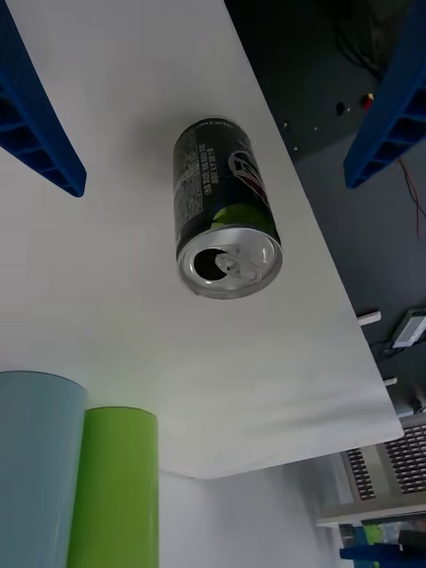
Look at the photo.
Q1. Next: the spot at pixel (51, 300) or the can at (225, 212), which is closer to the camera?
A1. The can at (225, 212).

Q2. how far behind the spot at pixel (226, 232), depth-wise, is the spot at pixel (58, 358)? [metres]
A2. About 0.270 metres.

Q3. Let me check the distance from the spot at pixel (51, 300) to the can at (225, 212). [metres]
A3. About 0.250 metres.

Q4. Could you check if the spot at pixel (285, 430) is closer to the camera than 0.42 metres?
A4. No.

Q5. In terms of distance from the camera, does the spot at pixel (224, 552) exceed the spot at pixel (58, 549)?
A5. Yes.

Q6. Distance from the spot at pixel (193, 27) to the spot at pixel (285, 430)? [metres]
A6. About 0.756 metres.

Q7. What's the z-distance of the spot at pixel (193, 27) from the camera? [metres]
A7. About 0.176 metres.

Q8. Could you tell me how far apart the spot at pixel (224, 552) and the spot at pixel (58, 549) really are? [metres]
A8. About 0.870 metres.

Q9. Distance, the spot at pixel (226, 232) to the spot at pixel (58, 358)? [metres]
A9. About 0.356 metres.

